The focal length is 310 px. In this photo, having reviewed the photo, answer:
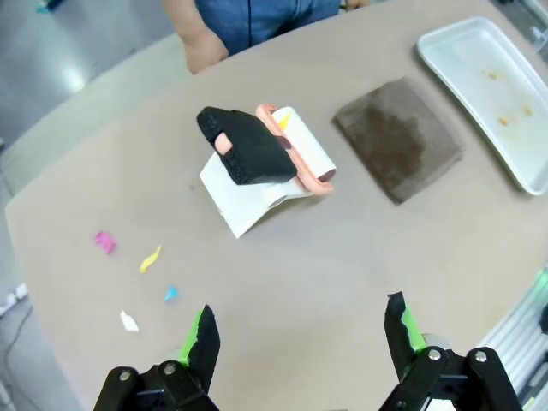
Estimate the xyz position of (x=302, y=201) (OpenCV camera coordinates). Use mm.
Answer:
(36, -12, 408)

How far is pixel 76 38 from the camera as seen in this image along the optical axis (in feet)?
4.785

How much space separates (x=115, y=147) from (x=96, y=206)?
0.305 ft

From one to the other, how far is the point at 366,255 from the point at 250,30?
1.525 ft

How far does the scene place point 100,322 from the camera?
1.173 feet

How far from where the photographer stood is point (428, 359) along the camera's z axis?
0.082 metres

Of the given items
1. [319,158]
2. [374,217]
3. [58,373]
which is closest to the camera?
[319,158]

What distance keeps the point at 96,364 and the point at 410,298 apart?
44.1 cm

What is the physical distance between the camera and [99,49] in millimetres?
1443

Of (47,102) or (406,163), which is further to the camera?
(47,102)

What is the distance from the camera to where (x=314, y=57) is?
1.531 ft

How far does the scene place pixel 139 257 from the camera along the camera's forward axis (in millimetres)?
382

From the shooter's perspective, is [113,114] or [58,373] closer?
[58,373]

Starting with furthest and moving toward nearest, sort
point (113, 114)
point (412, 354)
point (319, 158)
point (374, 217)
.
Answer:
1. point (113, 114)
2. point (374, 217)
3. point (319, 158)
4. point (412, 354)

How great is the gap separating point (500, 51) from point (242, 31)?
572 millimetres

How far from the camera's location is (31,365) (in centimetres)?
102.0

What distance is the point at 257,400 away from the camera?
1.134ft

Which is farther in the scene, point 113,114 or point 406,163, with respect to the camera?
point 113,114

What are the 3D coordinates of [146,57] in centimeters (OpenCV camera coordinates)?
(-68.3, -81.4, 142.8)

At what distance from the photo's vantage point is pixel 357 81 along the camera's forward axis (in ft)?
1.502

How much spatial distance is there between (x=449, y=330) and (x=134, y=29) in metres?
1.967

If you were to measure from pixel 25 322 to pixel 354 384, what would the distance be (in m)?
1.512

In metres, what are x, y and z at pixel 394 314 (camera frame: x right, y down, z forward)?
(0.048, 0.042, 0.114)
